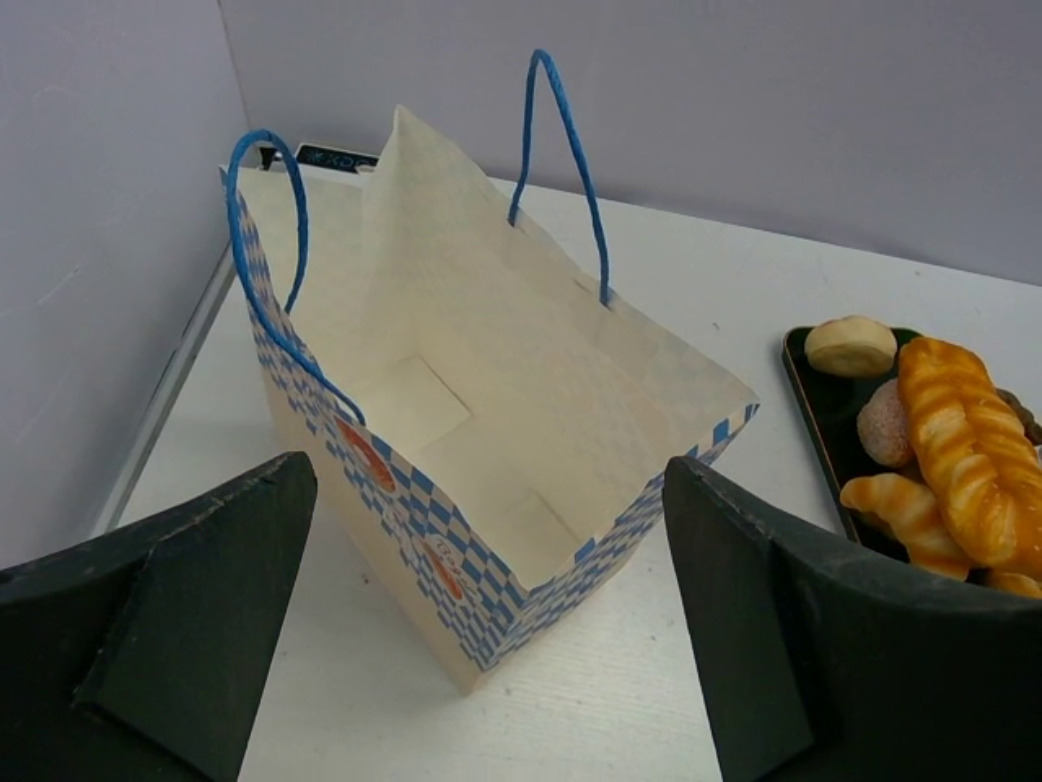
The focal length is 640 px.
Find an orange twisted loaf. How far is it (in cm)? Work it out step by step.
Position in the image: (979, 463)
Edges: (922, 337), (1030, 576)
Apparent span = √((1030 - 922)² + (576 - 337)²) = 262 px
Actual span ≈ 22.3 cm
Depth = focal length × actual span / apparent span = 640 × 22.3 / 262 = 54.5 cm
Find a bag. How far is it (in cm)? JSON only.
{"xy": [494, 484], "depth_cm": 56.0}
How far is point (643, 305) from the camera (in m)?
0.70
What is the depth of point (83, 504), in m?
0.52
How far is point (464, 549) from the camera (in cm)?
27.6
